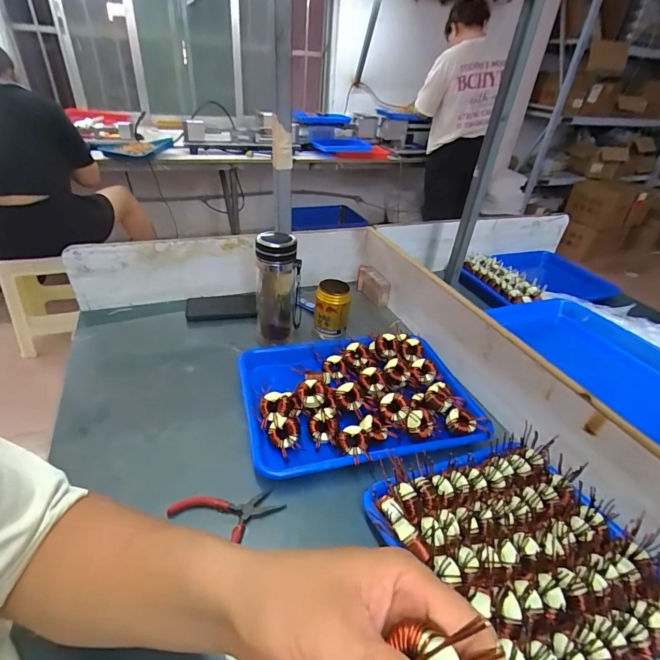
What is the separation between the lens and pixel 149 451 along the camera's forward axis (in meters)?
0.512

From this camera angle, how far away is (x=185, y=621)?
8.64 inches

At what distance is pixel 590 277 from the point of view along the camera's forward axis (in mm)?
1022

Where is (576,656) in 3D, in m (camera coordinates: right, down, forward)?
(0.185, 0.246, 0.289)

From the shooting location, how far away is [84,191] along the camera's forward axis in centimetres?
180.1

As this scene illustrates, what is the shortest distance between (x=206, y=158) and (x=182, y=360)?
85.10 inches

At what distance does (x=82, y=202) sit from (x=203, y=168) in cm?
87.9

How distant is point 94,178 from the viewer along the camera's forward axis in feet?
5.915

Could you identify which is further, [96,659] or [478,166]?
[478,166]

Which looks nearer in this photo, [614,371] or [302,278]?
[614,371]

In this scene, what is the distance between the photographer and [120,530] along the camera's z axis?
276 millimetres

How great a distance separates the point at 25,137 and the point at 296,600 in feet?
6.933

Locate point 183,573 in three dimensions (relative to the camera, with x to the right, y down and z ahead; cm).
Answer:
(-8.5, 14.1, 21.9)

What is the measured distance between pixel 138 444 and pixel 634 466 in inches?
23.28

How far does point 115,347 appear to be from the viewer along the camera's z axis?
2.236ft

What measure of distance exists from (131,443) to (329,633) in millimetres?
446

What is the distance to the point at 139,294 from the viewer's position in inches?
30.56

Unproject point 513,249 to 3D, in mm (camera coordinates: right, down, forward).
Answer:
(527, -230, 1143)

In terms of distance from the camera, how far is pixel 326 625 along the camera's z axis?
6.41 inches

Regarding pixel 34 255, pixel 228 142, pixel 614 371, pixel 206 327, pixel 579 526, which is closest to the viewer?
pixel 579 526

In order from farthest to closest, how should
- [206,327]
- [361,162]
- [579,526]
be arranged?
[361,162] → [206,327] → [579,526]

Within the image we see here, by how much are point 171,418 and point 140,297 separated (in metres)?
0.331

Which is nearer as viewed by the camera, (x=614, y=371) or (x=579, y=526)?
(x=579, y=526)
